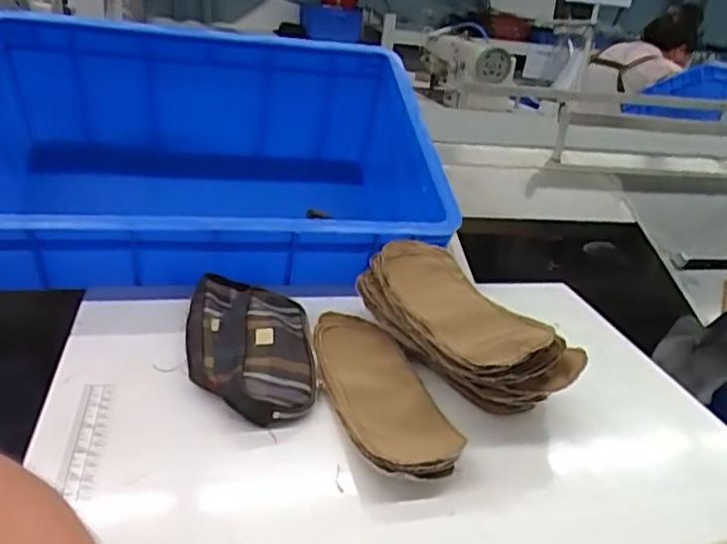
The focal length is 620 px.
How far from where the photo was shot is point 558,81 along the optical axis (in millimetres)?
1899

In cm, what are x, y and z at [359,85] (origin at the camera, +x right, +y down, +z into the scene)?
(-0.6, -25.4, 85.3)

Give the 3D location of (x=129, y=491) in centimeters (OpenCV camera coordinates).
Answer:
(-14.9, 14.0, 39.8)

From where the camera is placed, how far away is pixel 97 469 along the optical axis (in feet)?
1.35

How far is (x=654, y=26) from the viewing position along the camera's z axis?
7.674 feet

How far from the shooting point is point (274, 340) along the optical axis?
0.52 metres

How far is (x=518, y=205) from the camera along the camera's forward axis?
101.7 cm

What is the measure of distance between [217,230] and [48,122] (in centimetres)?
40.4

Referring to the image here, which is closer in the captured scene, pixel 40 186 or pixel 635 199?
pixel 40 186

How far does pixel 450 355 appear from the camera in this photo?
478 mm

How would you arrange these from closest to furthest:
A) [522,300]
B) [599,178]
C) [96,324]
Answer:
[96,324]
[522,300]
[599,178]

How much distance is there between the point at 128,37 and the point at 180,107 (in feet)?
0.45

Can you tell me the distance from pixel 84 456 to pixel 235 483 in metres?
0.10

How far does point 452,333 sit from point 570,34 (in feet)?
5.82

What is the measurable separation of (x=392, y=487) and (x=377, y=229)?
1.005 feet

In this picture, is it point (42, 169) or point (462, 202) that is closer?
point (42, 169)

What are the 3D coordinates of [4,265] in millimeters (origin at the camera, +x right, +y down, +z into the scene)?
(-340, -6, 590)

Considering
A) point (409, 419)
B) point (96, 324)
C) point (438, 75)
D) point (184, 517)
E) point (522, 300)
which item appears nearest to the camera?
point (184, 517)

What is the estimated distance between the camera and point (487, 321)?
52.2 cm

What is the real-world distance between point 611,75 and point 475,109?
104.6cm

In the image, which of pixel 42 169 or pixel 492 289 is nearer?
pixel 492 289

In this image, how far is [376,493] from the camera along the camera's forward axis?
40.4 cm

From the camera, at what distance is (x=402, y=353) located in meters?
0.55
